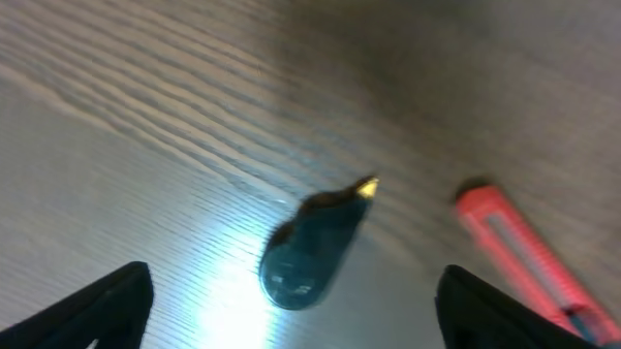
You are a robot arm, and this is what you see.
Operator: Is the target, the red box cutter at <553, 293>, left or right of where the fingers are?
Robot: right
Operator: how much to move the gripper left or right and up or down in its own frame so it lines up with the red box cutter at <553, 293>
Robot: 16.0 cm to the right, 8.9 cm down
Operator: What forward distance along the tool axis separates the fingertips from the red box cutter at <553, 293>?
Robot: 7.8 cm
